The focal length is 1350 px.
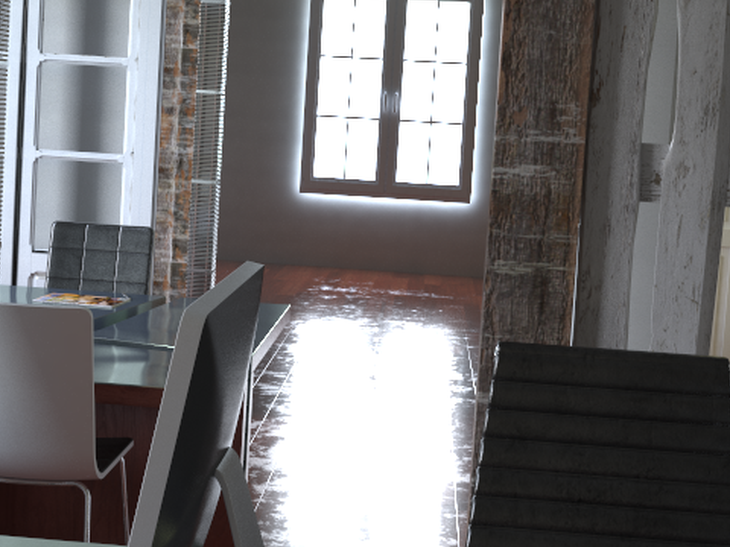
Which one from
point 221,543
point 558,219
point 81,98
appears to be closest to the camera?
point 558,219

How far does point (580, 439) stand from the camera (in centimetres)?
244

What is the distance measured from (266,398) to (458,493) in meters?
1.70

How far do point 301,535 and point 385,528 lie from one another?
0.32 meters

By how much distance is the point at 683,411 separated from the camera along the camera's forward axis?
243cm

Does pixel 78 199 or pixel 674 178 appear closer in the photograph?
pixel 674 178

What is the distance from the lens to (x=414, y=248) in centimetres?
1254

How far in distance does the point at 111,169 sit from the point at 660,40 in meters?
3.86

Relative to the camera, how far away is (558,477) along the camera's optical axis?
2426 mm

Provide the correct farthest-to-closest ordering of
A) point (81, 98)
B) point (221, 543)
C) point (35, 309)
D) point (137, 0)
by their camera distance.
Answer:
1. point (81, 98)
2. point (137, 0)
3. point (221, 543)
4. point (35, 309)

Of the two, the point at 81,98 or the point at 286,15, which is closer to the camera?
the point at 81,98

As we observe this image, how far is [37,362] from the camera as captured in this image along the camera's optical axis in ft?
10.7

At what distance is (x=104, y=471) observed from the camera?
11.4ft

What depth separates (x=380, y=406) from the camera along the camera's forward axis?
6671 mm

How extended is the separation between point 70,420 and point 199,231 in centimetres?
269

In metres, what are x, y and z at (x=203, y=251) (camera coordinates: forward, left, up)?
(5.99, 0.72, 0.10)

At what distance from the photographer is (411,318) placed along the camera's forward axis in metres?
9.68

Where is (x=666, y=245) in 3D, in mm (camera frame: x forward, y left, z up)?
(2742, -609, 58)

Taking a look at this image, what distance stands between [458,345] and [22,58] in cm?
371

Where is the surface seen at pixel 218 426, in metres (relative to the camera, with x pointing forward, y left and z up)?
(1.45, 0.16, -0.16)

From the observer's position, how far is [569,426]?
244cm

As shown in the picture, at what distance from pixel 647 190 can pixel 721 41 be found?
0.33m

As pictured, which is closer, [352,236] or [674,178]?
[674,178]
